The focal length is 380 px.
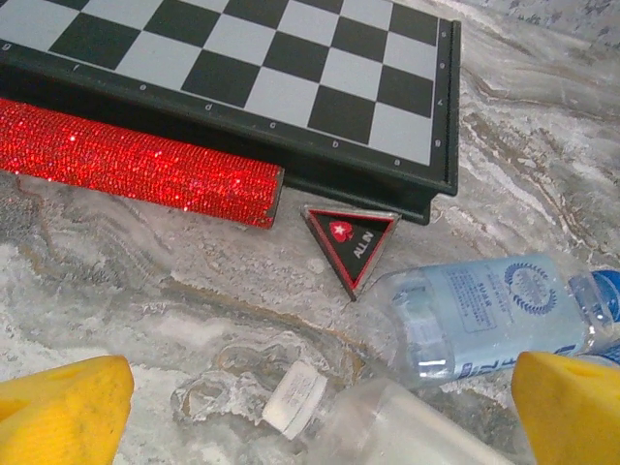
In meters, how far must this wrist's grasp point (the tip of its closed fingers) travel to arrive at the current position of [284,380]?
0.08

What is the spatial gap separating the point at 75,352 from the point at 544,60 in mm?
474

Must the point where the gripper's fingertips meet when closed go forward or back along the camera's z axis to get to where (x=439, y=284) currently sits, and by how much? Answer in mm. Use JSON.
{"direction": "forward", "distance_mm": 91}

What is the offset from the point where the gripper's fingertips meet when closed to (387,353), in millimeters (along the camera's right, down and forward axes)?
(36, 26, 100)

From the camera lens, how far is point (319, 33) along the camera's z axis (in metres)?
0.27

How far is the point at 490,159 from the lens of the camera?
0.31m

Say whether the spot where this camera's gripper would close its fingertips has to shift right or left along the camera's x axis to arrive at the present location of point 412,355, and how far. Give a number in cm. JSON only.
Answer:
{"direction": "right", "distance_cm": 4.2}

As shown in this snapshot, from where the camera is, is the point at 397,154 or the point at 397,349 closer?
the point at 397,349

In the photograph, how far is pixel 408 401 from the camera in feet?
0.52

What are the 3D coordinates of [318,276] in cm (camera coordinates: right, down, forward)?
(0.2, 2.7, 23.4)

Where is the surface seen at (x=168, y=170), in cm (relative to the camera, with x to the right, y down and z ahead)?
(-8.0, -3.4, 20.6)

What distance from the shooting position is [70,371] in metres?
0.08

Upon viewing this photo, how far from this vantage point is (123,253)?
0.715 ft

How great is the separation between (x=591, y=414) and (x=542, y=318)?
0.14 m

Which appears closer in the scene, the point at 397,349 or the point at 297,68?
the point at 397,349

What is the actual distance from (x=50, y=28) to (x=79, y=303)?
0.551ft

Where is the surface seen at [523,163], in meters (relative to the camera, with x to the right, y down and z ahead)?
(0.174, -0.058, 0.314)

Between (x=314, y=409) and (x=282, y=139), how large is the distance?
14.6 centimetres

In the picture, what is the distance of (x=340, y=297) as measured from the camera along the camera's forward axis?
23.1cm

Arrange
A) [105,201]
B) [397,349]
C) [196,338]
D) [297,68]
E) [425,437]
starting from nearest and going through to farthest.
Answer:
1. [425,437]
2. [397,349]
3. [196,338]
4. [105,201]
5. [297,68]

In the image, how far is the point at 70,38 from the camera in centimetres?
22.8

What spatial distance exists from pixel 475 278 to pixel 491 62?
0.28 m

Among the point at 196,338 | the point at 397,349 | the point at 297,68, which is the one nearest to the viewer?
the point at 397,349

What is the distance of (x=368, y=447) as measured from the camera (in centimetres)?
14.7

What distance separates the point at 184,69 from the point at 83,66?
57 mm

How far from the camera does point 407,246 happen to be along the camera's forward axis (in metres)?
0.26
